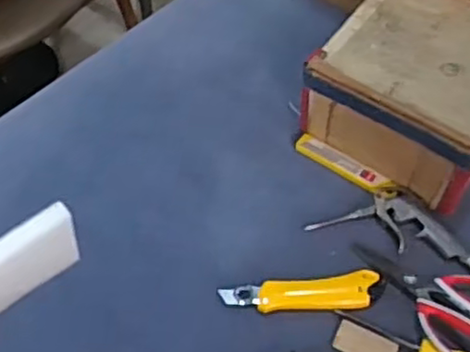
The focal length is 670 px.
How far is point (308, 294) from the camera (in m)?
0.72
